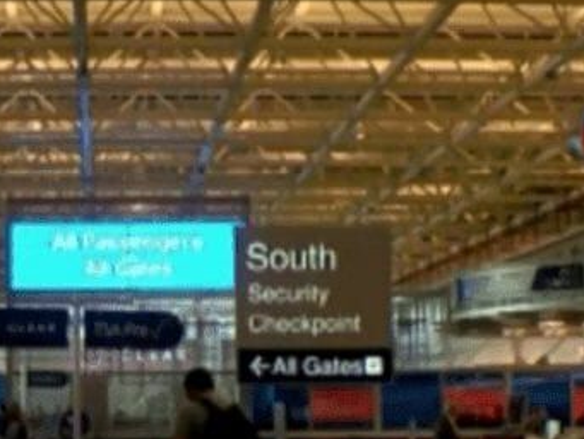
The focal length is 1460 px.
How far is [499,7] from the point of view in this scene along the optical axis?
19610 millimetres

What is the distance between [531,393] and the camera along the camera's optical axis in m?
29.4

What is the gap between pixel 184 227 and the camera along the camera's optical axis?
32.6ft

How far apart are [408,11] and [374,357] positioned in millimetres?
10175

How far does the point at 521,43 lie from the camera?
19340 millimetres

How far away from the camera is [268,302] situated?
943cm

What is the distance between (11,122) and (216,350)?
7.02 metres

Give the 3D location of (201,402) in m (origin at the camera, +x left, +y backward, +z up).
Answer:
(0.52, -8.35, -1.04)

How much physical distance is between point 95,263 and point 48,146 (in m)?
15.0

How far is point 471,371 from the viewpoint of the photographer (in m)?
26.7

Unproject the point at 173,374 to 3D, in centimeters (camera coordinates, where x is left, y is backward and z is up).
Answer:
(211, -2620, -278)

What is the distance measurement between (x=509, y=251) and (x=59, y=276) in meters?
30.9

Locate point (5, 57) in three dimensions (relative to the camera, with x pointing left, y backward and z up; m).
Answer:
(3.88, -19.78, 2.21)

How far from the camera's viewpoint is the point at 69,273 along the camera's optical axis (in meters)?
9.65

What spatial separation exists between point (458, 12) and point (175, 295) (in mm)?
10197

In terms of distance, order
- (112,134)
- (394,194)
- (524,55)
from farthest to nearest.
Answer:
(394,194), (112,134), (524,55)

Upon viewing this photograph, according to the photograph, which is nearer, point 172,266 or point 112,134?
point 172,266

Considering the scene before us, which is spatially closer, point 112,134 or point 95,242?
point 95,242

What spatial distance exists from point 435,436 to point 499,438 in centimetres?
302

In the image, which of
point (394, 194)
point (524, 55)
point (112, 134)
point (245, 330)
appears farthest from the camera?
point (394, 194)

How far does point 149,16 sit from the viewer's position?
18.7 metres

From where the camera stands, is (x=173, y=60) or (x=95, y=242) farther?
(x=173, y=60)

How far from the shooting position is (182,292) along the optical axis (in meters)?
9.97
